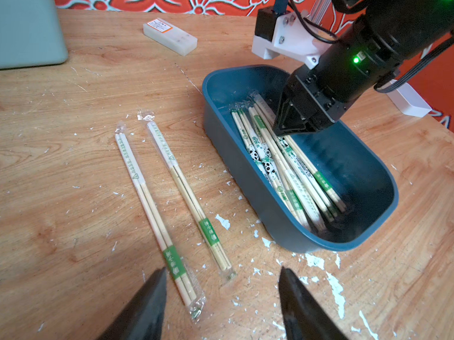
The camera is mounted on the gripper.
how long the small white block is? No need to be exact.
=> About 10 cm
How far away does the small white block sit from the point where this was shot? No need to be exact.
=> About 38 cm
